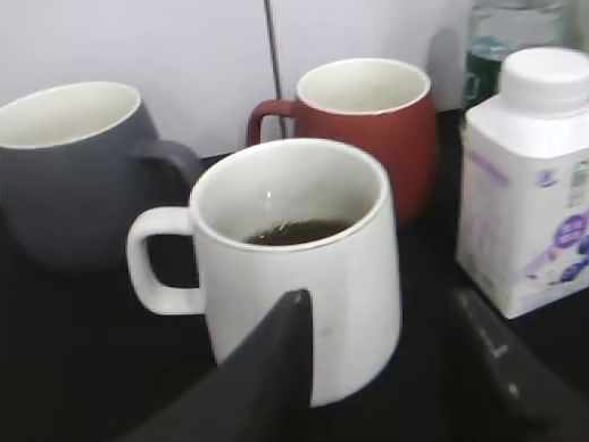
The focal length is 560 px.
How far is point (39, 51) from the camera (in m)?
0.338
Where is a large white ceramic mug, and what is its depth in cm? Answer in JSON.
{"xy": [300, 261], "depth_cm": 19.4}
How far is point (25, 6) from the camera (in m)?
0.323
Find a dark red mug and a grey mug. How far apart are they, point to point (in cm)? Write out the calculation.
Dark red mug: at (368, 120), depth ≈ 28.4 cm
Grey mug: at (73, 170), depth ≈ 27.5 cm
Gap across the image ≈ 14.6 cm
Depth gap = 28.4 − 27.5 = 0.9 cm
Distance = √(gap across the image² + depth gap²) = √(14.6² + 0.9²) = 14.6 cm
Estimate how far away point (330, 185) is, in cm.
25.3
